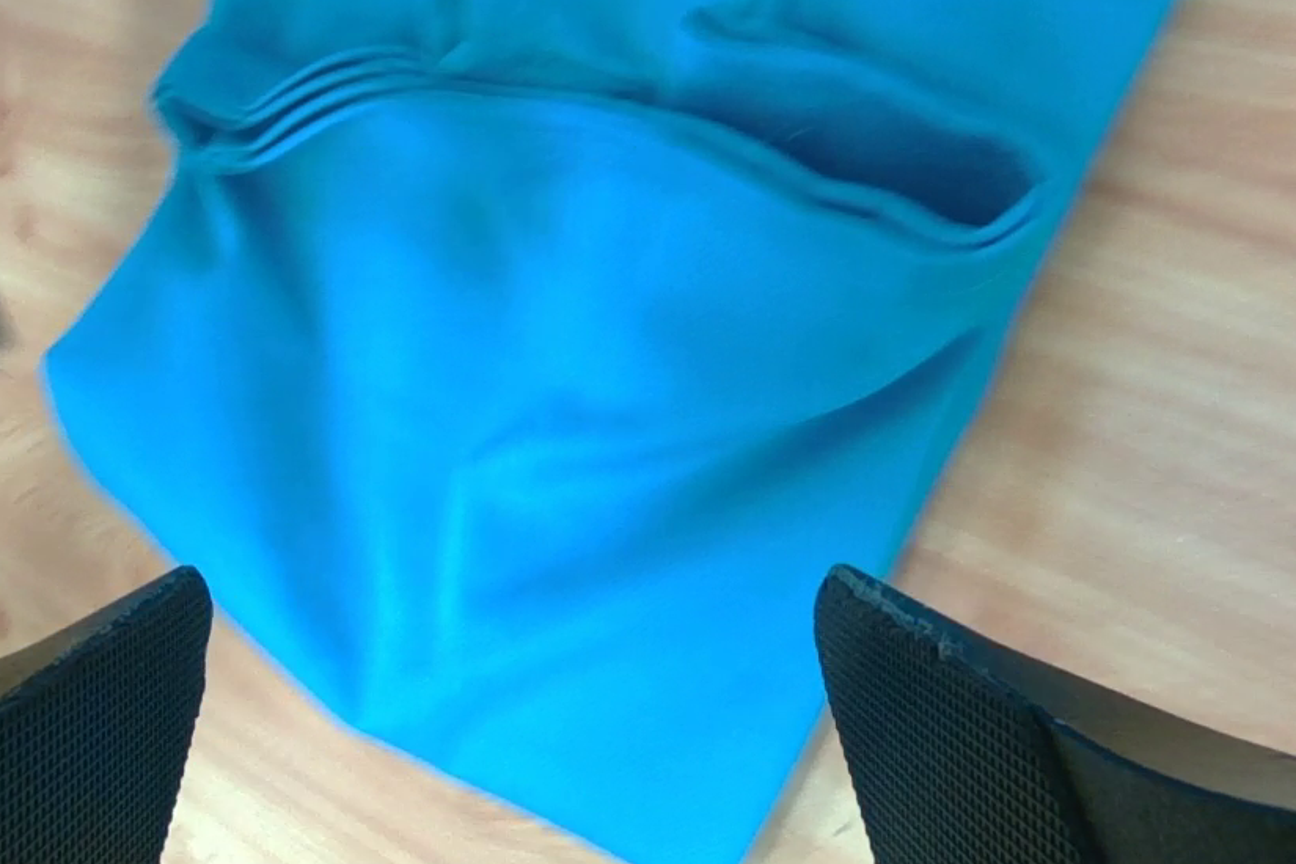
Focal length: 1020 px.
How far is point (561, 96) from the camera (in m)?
0.218
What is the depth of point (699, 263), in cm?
20.9
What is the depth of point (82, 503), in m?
0.328
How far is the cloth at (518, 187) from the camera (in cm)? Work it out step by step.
Real size: about 20.8 cm
Endpoints: (197, 34), (975, 406)
Size in pixels = sqrt((975 - 197)^2 + (406 - 34)^2) = 862 px
Distance from the camera = focal length * real size / size in pixels = 1020 * 20.8 / 862 = 24.6 cm
